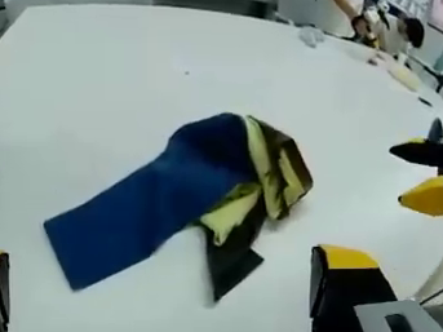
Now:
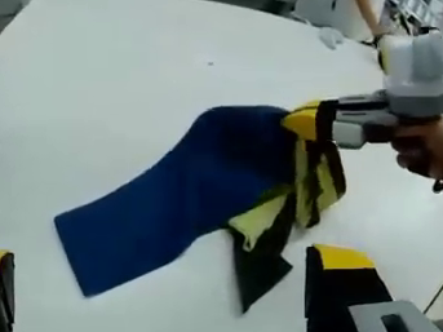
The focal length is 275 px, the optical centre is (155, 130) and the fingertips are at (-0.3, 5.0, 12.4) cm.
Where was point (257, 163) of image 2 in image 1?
[229, 165]
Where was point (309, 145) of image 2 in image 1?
[273, 143]
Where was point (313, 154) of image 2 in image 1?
[274, 151]
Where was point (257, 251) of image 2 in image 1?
[227, 245]
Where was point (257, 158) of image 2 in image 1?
[227, 159]
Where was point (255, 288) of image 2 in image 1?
[225, 280]
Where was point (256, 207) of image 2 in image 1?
[226, 205]
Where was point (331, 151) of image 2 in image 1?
[291, 147]
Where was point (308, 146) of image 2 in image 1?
[270, 144]
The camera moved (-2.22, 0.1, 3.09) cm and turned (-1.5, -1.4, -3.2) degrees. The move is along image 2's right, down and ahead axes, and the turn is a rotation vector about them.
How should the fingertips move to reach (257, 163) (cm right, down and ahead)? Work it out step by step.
Same point in image 1: (229, 165)
Lens distortion: too large to triangulate
Depth by eye ≈ 30.7 cm
Right of the camera ≈ 12.0 cm
Down from the camera ≈ 4.0 cm
Offset = (right, down, depth) − fingertips = (12.0, 4.0, 30.7) − (-0.3, 5.0, 12.4) = (12.3, -1.0, 18.3) cm
Between the fingers? no
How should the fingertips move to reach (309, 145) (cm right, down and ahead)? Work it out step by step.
Same point in image 1: (273, 143)
Lens distortion: too large to triangulate
Depth by eye ≈ 27.7 cm
Right of the camera ≈ 17.5 cm
Down from the camera ≈ 1.7 cm
Offset = (right, down, depth) − fingertips = (17.5, 1.7, 27.7) − (-0.3, 5.0, 12.4) = (17.8, -3.3, 15.3) cm
Between the fingers? no
